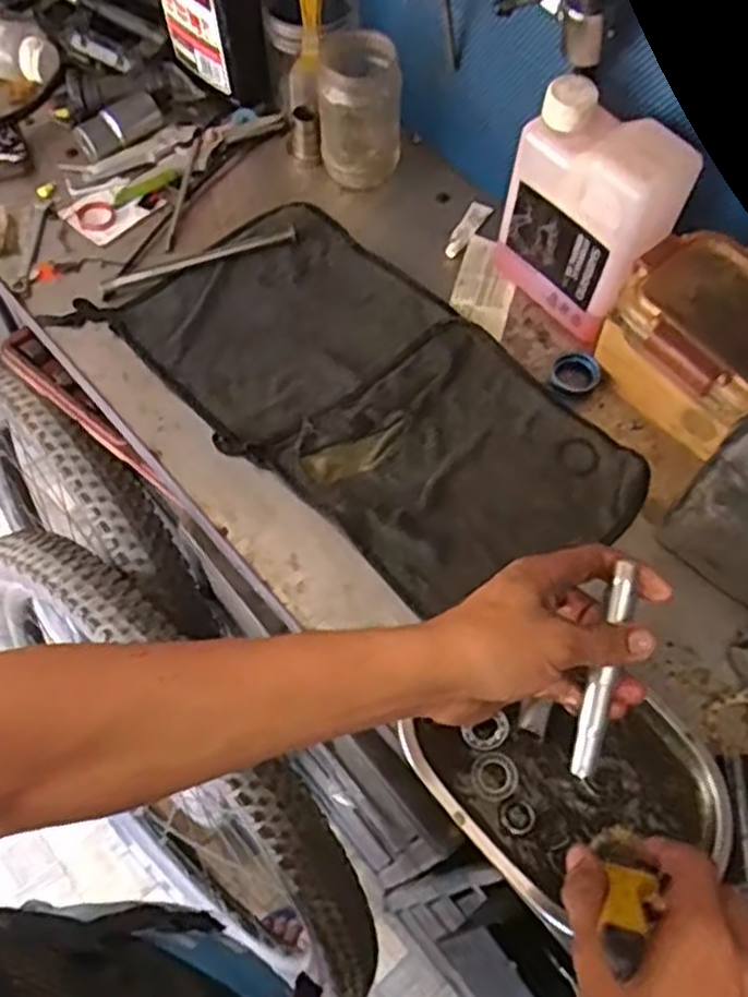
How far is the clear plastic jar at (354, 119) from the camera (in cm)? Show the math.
Edges: (359, 29), (359, 190)
Actual size ~ 15.0 cm
Apparent size = 190 - 29 = 161 px
Focal length ~ 800 px
Depth = focal length * actual size / apparent size = 800 * 15.0 / 161 = 74.5 cm
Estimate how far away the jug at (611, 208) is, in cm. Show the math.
Edges: (651, 118), (536, 304)
Actual size ~ 17.4 cm
Apparent size = sqrt((651 - 536)**2 + (304 - 118)**2) = 219 px
Depth = focal length * actual size / apparent size = 800 * 17.4 / 219 = 63.6 cm
